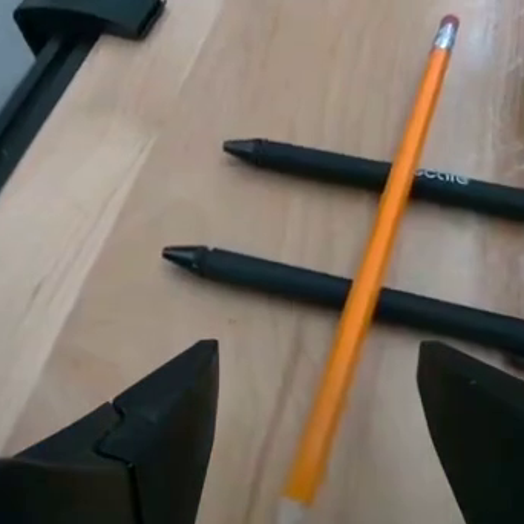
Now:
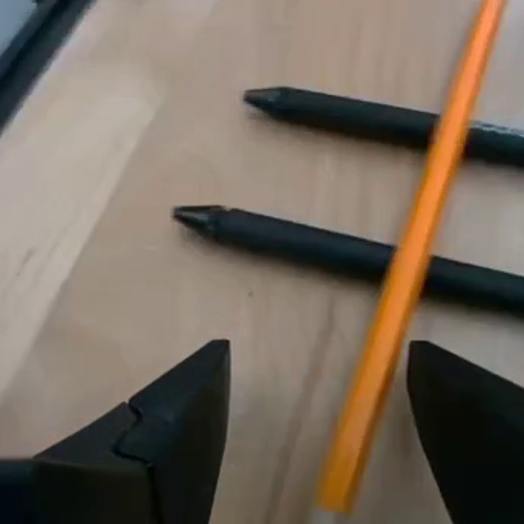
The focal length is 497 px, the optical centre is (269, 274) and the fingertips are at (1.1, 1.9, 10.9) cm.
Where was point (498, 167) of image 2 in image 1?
[442, 208]
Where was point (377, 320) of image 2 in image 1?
[337, 342]
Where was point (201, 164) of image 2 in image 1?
[187, 207]
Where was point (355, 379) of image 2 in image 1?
[319, 393]
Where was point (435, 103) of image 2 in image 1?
[389, 152]
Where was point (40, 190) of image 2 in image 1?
[45, 231]
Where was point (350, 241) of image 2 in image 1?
[314, 275]
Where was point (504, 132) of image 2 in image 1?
[445, 179]
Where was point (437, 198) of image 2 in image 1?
[387, 237]
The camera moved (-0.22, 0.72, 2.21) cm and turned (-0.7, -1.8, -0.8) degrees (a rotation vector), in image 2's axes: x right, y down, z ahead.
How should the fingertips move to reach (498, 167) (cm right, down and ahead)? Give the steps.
Same point in image 1: (442, 208)
Lens distortion: small
Corrected for the turn = (442, 208) rotated by (0.7, 1.8, 0.8) degrees = (461, 204)
Shift in x = 461 - 498 = -37 px
Pixels from centre = 461 - 269 = 192 px
Depth = (focal length * move right - pixels from centre * move ahead) / shift = (497 * (-0.22) - 192 * 2.21) / (-37) = (-109.34 - 424.32) / (-37) = -533.66 / (-37) = 14.4 cm
Right of the camera = (x - centre x) * depth / focal length = (498 - 269) * 14.4 / 497 = 6.6 cm
Down from the camera = (y - centre y) * depth / focal length = (167 - 274) * 14.4 / 497 = -3.1 cm
Offset = (right, down, depth) - fingertips = (6.6, -3.1, 14.4) - (1.1, 1.9, 10.9) = (5.5, -5.0, 3.5) cm
Between the fingers? no
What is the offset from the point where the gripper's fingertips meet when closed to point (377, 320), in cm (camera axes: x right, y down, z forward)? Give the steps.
Same point in image 1: (337, 342)
Lens distortion: small
Corrected for the turn = (337, 342) rotated by (0.7, 1.8, 0.8) degrees = (352, 337)
Shift in x = 352 - 377 = -25 px
Pixels from centre = 352 - 269 = 83 px
Depth = (focal length * move right - pixels from centre * move ahead) / shift = (497 * (-0.22) - 83 * 2.21) / (-25) = (-109.34 - 183.43) / (-25) = -292.77 / (-25) = 11.7 cm
Right of the camera = (x - centre x) * depth / focal length = (377 - 269) * 11.7 / 497 = 2.5 cm
Down from the camera = (y - centre y) * depth / focal length = (320 - 274) * 11.7 / 497 = 1.1 cm
Offset = (right, down, depth) - fingertips = (2.5, 1.1, 11.7) - (1.1, 1.9, 10.9) = (1.4, -0.8, 0.8) cm
Between the fingers? maybe
